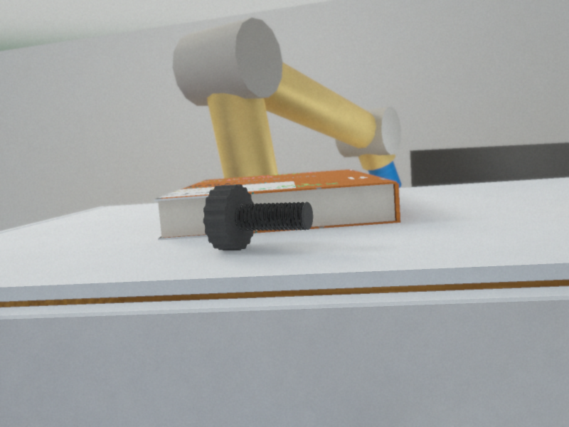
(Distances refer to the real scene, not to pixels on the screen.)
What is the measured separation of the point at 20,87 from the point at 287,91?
4672 millimetres

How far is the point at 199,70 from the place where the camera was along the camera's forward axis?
673mm

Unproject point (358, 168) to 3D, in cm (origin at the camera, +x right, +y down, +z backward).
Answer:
(55.3, -33.9, -396.1)

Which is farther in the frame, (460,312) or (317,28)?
(317,28)

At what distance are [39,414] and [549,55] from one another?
396.7cm

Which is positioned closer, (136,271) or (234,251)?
(136,271)

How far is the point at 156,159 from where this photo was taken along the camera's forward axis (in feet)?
14.491

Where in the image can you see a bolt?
(243, 217)

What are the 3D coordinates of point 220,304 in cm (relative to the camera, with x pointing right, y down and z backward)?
(-2.1, 3.0, -17.5)

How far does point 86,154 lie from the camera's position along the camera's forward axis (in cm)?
459.8

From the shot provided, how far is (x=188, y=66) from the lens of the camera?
68.1 cm

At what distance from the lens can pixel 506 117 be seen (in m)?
3.632

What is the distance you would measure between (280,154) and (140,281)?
12.984ft

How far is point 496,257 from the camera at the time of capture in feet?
0.597

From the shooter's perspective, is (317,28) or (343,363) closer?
(343,363)

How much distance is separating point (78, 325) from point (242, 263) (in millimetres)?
61

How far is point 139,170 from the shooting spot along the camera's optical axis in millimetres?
4476

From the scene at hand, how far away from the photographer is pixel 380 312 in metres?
0.164
